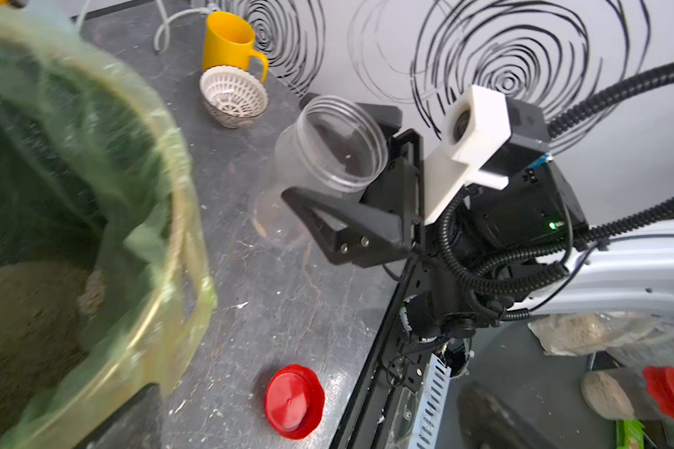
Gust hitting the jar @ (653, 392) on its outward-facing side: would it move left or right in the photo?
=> left
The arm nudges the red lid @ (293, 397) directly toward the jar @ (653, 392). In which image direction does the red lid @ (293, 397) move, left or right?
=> right
